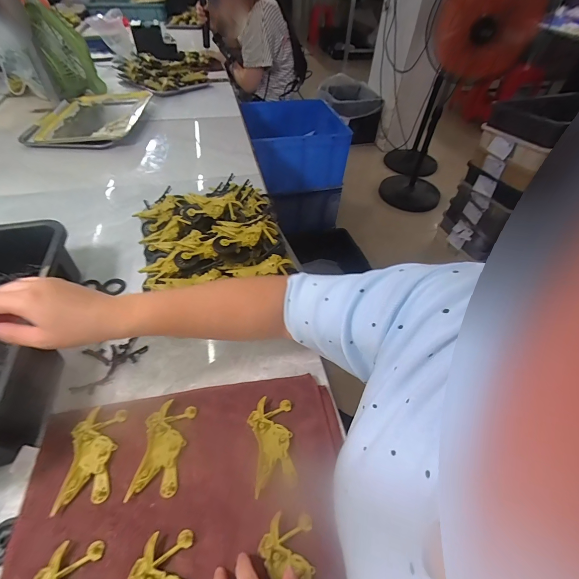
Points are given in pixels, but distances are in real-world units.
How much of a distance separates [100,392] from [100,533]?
16.4cm

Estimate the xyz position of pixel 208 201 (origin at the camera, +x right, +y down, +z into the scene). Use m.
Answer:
(-0.154, -0.167, 0.586)

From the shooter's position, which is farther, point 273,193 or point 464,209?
point 464,209

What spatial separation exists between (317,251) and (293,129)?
62.8 centimetres

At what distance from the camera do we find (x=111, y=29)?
1.49 meters

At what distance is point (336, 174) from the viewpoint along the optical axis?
1.36 m

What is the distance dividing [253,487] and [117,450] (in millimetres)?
170

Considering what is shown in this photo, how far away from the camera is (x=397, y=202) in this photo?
7.411 feet

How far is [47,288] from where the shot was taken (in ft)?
1.00

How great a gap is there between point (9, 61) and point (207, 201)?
3.976 feet

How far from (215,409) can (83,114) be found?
123.9 centimetres

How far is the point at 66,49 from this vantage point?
109.4 centimetres

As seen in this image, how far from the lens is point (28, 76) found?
3.594ft

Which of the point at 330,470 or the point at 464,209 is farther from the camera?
the point at 464,209

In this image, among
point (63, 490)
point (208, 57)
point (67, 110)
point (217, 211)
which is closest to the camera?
point (63, 490)

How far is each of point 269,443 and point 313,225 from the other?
4.373 ft

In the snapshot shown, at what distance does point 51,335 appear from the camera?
0.30m

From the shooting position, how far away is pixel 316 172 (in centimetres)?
134.3

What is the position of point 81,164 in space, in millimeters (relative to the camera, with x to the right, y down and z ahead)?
(-564, -338, 839)

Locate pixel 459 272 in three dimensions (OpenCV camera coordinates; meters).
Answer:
(0.146, -0.014, 0.266)

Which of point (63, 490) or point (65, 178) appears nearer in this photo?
point (63, 490)

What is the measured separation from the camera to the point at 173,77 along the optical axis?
1.25 meters

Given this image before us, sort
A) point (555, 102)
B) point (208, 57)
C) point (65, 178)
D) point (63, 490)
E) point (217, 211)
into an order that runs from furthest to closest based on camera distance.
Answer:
1. point (208, 57)
2. point (555, 102)
3. point (65, 178)
4. point (217, 211)
5. point (63, 490)
